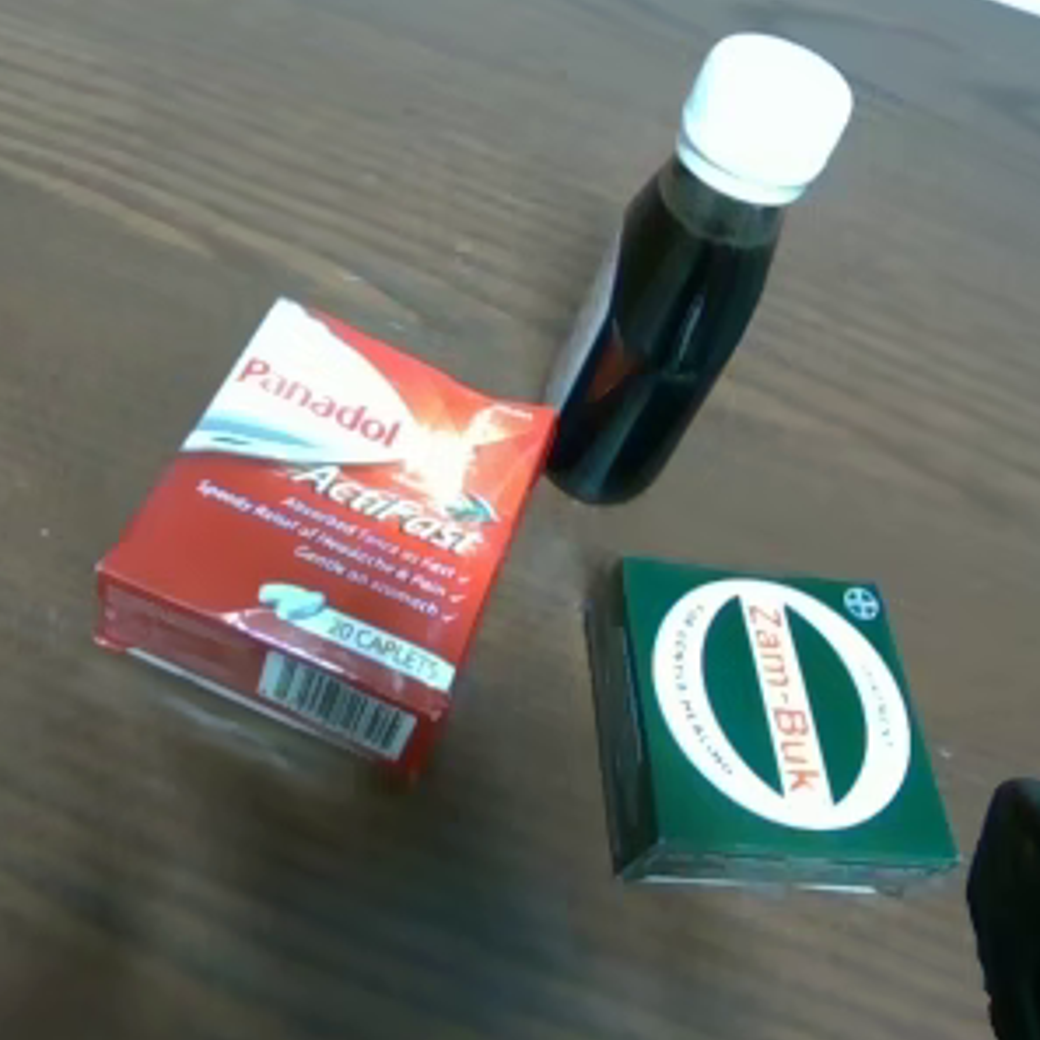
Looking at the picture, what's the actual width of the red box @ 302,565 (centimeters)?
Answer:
roughly 6.9 centimeters
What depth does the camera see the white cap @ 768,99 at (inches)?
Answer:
roughly 8.6 inches
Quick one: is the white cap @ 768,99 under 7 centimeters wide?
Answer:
yes
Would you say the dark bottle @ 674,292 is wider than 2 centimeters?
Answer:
yes
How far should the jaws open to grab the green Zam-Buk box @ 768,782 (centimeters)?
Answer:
roughly 6.6 centimeters
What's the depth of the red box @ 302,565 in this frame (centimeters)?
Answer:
roughly 22.3 centimeters
